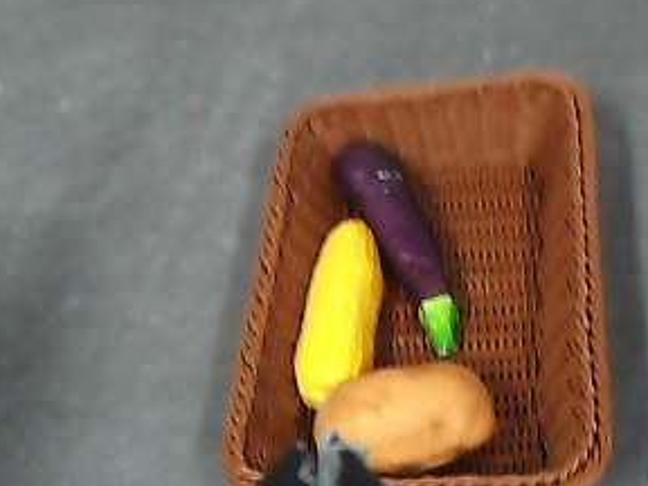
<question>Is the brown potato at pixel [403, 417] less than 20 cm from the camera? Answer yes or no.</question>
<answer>No</answer>
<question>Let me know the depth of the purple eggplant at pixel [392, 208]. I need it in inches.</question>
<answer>About 23.7 in from the camera.</answer>
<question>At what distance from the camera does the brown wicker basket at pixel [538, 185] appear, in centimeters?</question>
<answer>It's 63.6 cm away.</answer>
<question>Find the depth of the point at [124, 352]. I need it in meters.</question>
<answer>Approximately 0.653 m.</answer>
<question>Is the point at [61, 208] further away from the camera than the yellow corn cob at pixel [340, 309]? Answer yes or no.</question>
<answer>Yes</answer>
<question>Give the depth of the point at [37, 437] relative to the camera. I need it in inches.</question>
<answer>Roughly 24.7 in from the viewpoint.</answer>
